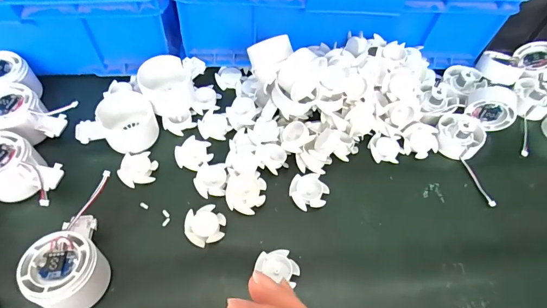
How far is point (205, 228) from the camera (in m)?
0.357
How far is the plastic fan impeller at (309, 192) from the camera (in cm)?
38.7
